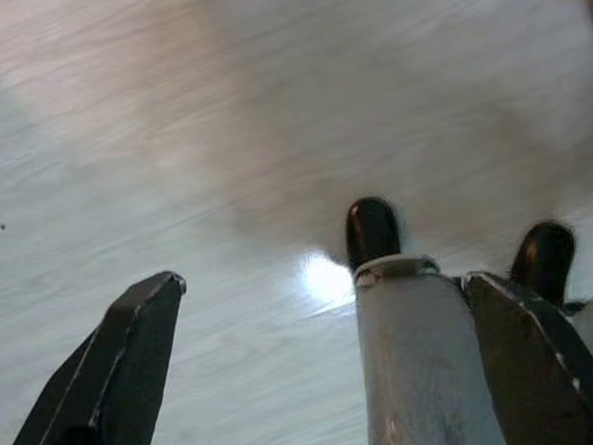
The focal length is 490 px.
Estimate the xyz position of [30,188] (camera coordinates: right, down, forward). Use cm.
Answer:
(-33.5, -4.3, 60.8)

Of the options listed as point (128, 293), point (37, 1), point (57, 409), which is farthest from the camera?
point (37, 1)

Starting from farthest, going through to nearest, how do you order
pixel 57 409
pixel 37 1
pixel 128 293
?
pixel 37 1, pixel 128 293, pixel 57 409

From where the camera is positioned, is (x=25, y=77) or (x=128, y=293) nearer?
(x=128, y=293)

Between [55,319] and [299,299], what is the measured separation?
31.8 centimetres

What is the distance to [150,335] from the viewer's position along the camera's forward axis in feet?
0.290

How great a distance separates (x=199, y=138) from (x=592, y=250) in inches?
20.77

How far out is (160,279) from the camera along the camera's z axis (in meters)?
0.102

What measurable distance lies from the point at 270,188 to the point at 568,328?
54.2 centimetres

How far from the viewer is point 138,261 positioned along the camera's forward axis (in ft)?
2.041

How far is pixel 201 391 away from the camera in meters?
0.654

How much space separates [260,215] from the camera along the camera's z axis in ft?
2.029

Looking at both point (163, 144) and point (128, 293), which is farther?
point (163, 144)

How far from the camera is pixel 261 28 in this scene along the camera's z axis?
23.64 inches

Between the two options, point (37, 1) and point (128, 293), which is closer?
point (128, 293)

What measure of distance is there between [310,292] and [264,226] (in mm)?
104

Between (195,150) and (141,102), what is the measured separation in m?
0.090

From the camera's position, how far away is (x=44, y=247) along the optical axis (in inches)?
24.29

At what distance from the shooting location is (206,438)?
2.174ft

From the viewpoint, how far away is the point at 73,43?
60.0cm

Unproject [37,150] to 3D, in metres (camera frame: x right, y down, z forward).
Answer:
(-0.325, -0.091, 0.604)

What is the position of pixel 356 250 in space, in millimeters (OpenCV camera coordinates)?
(74, 34, 601)

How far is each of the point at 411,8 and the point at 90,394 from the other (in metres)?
0.633
